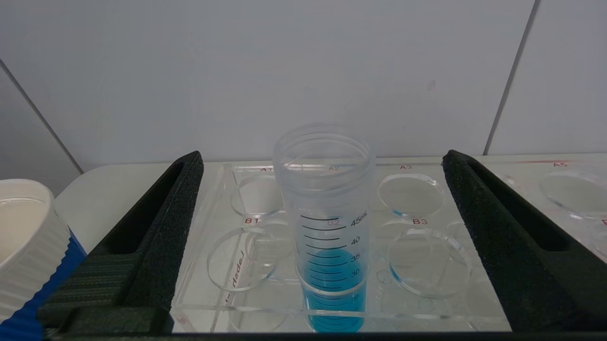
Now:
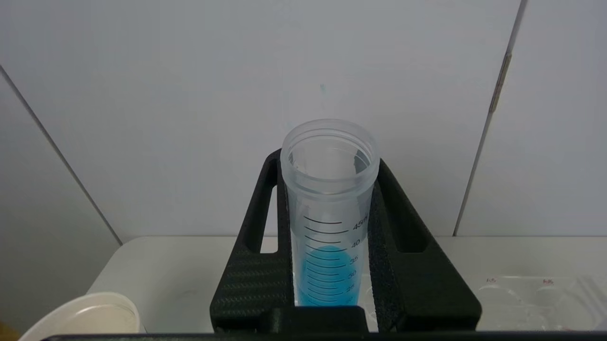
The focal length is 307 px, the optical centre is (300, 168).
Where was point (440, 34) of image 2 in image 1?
out of view
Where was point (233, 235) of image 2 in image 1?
[212, 160]
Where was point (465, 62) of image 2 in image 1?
out of view
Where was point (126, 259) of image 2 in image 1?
[84, 188]
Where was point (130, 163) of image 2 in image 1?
[74, 56]
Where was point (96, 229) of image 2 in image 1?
[52, 160]
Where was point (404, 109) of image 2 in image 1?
out of view
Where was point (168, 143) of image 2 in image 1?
[118, 20]
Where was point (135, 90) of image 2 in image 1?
out of view
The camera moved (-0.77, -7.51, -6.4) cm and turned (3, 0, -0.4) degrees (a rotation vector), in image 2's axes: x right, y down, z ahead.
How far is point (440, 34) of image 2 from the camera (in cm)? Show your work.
In image 1: out of view, so can't triangulate
Estimated depth ≈ 20.9 cm
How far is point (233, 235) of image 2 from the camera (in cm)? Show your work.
In image 1: (212, 160)
Lens distortion: small
With the camera's turn undone = (212, 160) rotated by (-3, 0, 0.4) degrees = (212, 175)
Shift in y = 175 - 235 = -60 px
Pixels from centre = 175 - 168 = 7 px
Depth = (focal length · move down - pixels from centre · move ahead) / shift = (307 · (-7.51) - 7 · (-6.4)) / (-60) = (-2305.57 - (-44.8)) / (-60) = -2260.77 / (-60) = 37.7 cm
